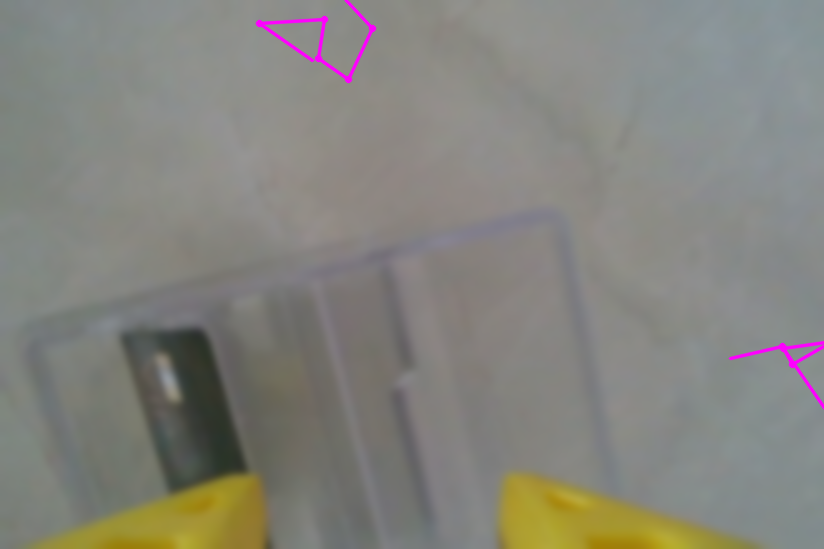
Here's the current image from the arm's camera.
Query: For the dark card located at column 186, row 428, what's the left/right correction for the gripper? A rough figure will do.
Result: left by 46 mm
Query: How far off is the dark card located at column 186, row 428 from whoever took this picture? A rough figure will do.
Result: 131 mm
